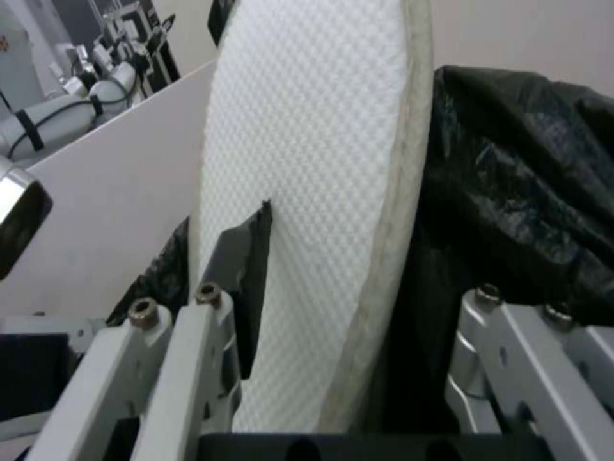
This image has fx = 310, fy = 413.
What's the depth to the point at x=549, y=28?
That's 61.6 centimeters.

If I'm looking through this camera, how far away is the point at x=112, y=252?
Depth: 60.5 centimeters.

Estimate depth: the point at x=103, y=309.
The depth is 60.0 centimeters.

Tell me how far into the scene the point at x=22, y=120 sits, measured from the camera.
Estimated at 71.4 centimeters.

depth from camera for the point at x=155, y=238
It's about 65.9 centimeters away.

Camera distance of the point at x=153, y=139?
64.4 centimeters or so.

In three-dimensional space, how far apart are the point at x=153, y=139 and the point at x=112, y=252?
18.9 centimeters or so.

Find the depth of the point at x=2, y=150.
Maybe 69.1 centimeters.

